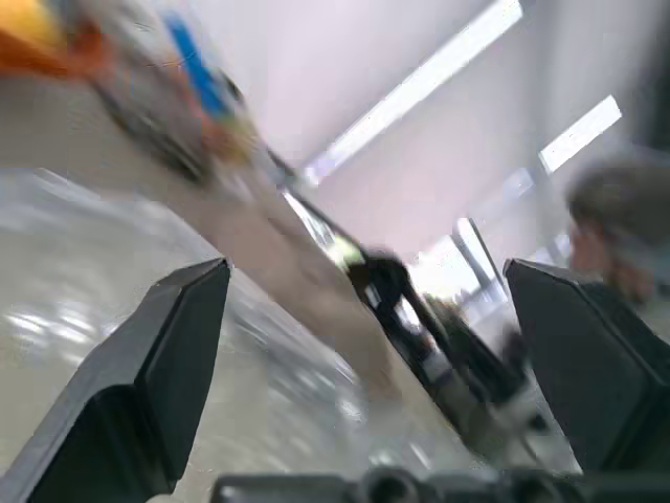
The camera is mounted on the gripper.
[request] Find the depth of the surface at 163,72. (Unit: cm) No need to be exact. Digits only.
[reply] 42
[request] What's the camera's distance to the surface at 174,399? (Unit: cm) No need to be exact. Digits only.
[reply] 7
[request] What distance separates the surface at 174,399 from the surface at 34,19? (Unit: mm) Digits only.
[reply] 235
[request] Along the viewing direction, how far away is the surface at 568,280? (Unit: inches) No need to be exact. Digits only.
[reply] 3
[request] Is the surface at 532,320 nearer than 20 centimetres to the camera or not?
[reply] Yes
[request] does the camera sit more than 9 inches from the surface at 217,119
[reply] Yes
